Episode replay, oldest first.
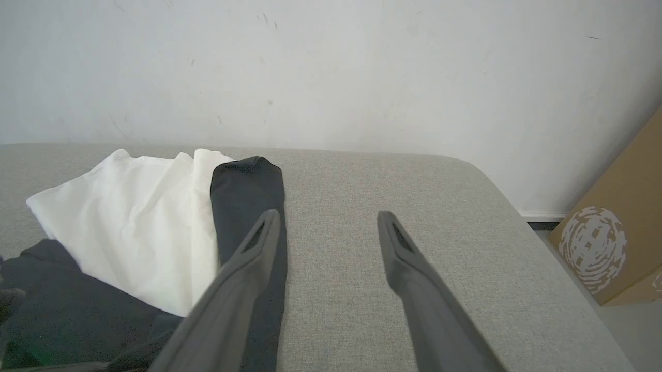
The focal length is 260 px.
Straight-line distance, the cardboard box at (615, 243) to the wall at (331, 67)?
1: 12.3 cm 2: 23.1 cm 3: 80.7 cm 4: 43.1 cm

3: 80.7 cm

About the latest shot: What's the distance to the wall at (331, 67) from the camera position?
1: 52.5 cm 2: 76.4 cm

1: 52.5 cm

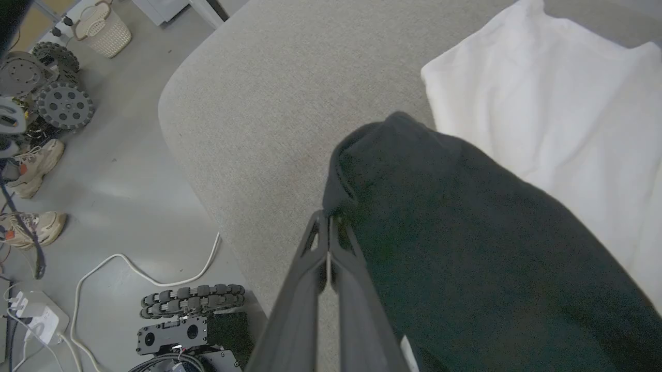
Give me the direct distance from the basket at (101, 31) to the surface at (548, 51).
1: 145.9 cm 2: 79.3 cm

1: 145.9 cm

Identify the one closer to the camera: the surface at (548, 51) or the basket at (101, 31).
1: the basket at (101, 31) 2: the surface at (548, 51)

2: the surface at (548, 51)

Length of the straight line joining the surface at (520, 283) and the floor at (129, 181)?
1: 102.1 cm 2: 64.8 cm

1: 102.1 cm

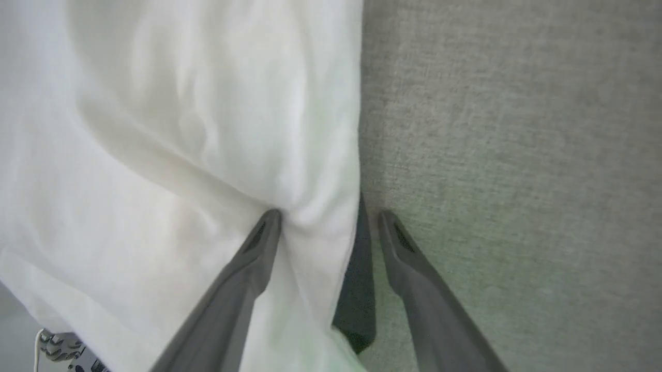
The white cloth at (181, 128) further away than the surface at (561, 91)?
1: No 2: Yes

2: Yes

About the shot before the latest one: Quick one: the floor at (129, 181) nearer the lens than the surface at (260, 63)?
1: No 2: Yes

1: No

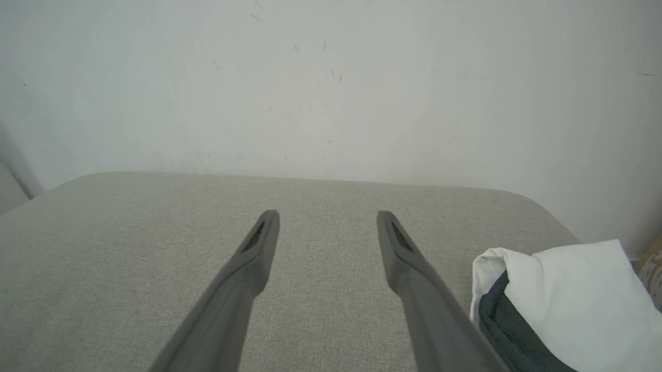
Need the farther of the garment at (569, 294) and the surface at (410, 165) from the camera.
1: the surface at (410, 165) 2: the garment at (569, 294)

1: the surface at (410, 165)

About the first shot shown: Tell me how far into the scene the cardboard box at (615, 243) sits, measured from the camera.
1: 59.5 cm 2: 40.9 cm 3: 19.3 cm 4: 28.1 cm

1: 59.5 cm

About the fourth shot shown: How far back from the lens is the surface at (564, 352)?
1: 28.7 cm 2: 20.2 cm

2: 20.2 cm

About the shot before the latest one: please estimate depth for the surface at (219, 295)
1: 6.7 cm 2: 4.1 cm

1: 6.7 cm

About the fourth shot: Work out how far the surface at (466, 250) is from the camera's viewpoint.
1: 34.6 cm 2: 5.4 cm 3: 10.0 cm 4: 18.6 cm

1: 34.6 cm

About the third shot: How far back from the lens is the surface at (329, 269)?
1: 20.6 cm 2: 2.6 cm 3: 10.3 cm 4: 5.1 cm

3: 10.3 cm

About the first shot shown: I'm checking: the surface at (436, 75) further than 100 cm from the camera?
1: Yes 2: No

2: No

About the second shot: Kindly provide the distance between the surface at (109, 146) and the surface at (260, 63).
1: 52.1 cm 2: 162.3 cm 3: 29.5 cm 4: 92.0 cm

4: 92.0 cm

